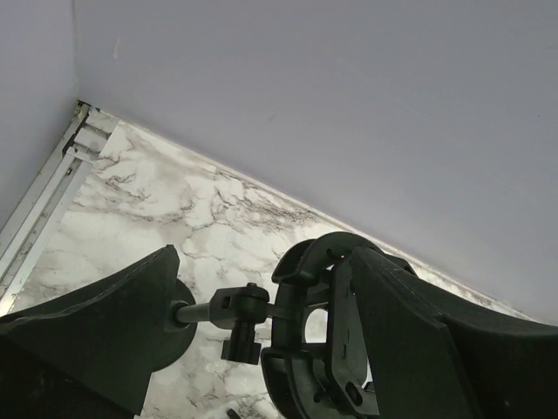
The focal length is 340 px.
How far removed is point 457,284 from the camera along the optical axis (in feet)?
2.173

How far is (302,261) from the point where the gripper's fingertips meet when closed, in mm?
30

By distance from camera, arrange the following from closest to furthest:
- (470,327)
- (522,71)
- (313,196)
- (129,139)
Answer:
(470,327), (522,71), (129,139), (313,196)

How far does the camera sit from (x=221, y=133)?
43.5cm

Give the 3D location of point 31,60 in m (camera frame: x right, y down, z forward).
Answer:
(-0.213, -0.130, 0.288)

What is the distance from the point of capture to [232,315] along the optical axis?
0.159 metres

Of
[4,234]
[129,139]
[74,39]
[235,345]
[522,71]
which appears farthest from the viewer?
[129,139]

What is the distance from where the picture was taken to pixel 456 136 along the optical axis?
348 mm

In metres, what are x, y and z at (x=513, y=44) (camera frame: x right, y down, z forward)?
(0.175, -0.127, 0.254)

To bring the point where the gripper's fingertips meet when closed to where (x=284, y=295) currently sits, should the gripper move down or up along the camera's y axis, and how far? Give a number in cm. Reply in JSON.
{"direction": "down", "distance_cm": 2.2}

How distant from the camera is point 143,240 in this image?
40.4 cm

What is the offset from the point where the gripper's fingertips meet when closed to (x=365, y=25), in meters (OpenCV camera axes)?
(0.073, -0.168, 0.119)

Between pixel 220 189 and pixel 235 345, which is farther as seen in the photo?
pixel 220 189

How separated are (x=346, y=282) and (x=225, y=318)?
0.064m

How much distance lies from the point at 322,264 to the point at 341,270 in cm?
1.0

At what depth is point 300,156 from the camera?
443 mm

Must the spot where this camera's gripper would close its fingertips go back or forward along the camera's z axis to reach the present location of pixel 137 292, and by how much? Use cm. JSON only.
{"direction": "back", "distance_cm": 4.2}

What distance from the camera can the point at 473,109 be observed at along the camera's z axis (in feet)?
1.030

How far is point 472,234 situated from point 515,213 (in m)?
0.079

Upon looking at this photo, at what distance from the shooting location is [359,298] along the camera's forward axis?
13.6cm

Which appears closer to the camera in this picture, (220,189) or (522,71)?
(522,71)

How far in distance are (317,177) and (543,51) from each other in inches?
10.80

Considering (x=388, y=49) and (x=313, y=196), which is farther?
(x=313, y=196)

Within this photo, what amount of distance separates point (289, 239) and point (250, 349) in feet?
1.150

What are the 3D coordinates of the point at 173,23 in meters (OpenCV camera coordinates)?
(-0.098, -0.172, 0.306)

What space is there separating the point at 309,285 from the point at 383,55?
0.716ft

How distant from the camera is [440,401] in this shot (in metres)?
0.072
